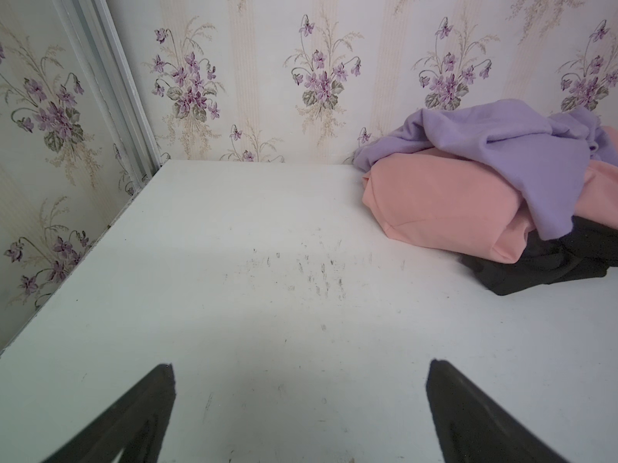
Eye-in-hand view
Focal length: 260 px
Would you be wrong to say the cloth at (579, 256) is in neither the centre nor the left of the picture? no
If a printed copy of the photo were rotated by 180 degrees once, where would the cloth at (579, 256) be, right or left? left
